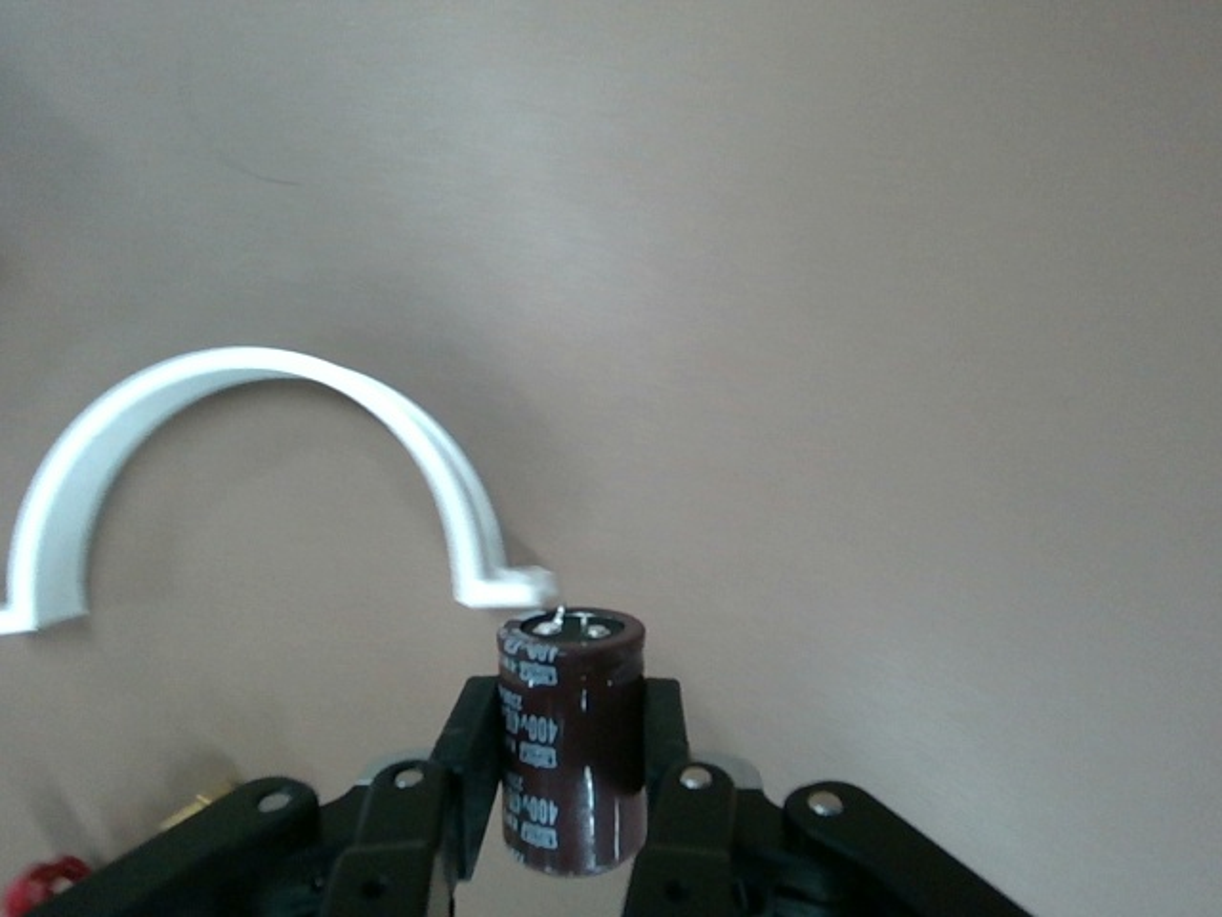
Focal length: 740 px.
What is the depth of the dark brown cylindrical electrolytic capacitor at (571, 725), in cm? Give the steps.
True size ≈ 5.0 cm
Endpoints: (570, 608), (573, 875)
Size in pixels = √((573 - 570)² + (875 - 608)²) = 267 px
Distance from the camera = focal length × true size / size in pixels = 740 × 5.0 / 267 = 13.9 cm
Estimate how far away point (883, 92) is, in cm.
25.8
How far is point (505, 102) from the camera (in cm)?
26.3
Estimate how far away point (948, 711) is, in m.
0.260
